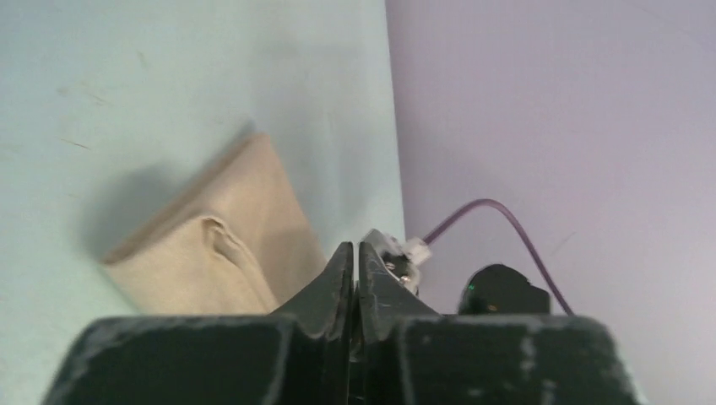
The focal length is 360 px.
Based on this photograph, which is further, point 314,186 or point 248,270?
point 314,186

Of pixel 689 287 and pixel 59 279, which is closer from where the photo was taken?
pixel 59 279

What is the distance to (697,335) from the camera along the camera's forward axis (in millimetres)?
631

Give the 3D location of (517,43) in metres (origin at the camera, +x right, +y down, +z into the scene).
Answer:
(0.252, -0.258, 0.578)

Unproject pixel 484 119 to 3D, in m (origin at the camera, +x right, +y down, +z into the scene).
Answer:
(0.220, -0.150, 0.641)

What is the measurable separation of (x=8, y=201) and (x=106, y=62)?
0.286ft

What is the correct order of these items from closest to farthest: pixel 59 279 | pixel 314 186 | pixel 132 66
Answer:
pixel 59 279 → pixel 132 66 → pixel 314 186

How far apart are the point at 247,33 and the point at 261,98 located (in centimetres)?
5.3

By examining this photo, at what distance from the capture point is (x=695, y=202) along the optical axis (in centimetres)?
56.0

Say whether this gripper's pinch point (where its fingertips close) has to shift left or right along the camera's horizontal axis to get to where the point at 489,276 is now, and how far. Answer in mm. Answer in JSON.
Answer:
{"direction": "right", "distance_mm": 110}

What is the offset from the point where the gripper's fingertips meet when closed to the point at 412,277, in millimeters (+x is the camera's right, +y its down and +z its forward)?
(47, 45, 161)

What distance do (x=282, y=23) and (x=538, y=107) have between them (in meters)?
0.452

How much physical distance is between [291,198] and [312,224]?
79mm

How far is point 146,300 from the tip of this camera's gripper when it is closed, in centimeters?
15.2

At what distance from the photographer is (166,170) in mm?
235

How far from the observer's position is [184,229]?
0.226 m

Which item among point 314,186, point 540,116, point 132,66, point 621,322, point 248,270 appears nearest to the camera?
point 132,66

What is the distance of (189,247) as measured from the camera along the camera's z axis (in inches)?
9.27

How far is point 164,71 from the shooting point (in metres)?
0.231

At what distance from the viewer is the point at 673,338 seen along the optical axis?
2.131 ft

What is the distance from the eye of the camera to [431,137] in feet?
2.267

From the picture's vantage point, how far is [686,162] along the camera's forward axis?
0.546m

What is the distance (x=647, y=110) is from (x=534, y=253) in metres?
0.297

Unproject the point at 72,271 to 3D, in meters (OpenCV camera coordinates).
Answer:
(-0.150, 0.035, 0.187)

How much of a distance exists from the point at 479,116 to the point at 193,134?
520 millimetres

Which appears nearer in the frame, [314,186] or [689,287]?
[314,186]

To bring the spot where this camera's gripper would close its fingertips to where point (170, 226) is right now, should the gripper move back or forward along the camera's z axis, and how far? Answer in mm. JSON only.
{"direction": "forward", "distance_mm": 77}
